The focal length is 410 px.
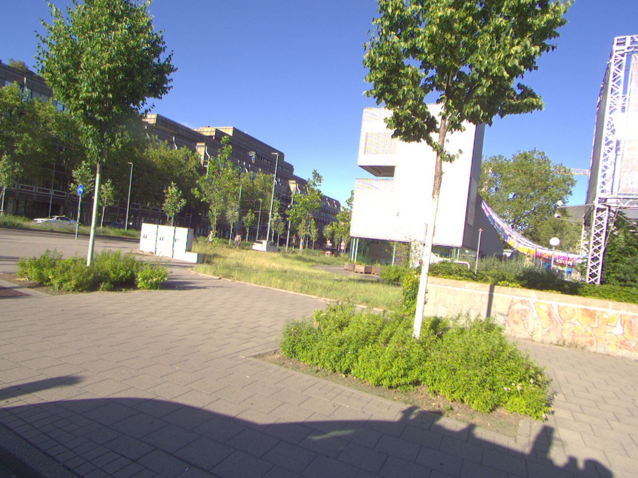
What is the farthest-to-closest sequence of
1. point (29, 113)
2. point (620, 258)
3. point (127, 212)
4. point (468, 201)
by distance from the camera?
1. point (127, 212)
2. point (29, 113)
3. point (468, 201)
4. point (620, 258)

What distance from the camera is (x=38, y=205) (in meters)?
69.9

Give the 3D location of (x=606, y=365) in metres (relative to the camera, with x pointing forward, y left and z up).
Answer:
(6.49, -4.54, -1.94)

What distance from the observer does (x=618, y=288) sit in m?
11.9

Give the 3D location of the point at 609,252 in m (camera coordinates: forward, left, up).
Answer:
(14.12, -9.89, -0.45)

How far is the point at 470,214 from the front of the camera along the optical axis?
108 feet

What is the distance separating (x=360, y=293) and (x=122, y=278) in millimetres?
6618

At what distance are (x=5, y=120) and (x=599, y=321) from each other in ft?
214

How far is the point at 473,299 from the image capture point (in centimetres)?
849

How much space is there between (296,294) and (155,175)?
6488 cm

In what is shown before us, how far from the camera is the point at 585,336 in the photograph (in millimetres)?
7547

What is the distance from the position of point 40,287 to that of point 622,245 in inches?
661

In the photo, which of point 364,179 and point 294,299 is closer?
point 294,299

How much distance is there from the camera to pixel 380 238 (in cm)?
3469

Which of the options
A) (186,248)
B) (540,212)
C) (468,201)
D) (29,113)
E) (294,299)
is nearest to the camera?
(294,299)

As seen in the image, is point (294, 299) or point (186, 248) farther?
point (186, 248)

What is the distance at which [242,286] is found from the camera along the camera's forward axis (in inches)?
427

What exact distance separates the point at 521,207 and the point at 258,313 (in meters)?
67.6

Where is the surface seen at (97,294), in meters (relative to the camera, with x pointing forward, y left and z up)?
(7.52, 4.12, -0.99)

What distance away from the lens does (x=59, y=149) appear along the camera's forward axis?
65215 mm

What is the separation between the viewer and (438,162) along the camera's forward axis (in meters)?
5.38

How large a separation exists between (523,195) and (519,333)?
68289 mm

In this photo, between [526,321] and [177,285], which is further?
[177,285]
